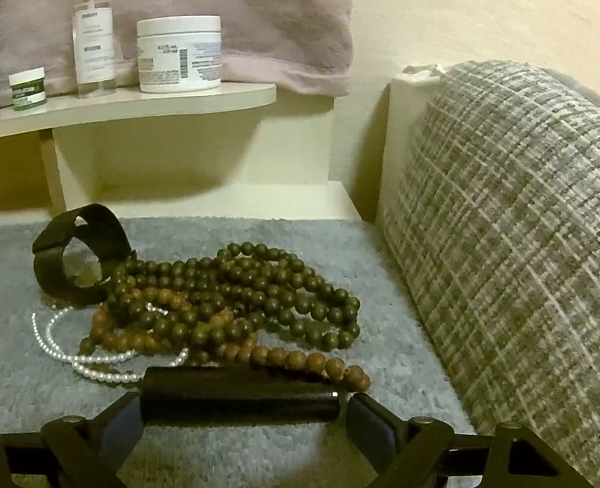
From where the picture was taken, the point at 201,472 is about 130 mm away.
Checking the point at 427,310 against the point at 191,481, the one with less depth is the point at 191,481.
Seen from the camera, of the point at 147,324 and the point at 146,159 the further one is the point at 146,159.
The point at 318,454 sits 142 mm from the camera.
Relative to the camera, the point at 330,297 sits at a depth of 212 mm.
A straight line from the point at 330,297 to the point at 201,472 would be 112 mm long.
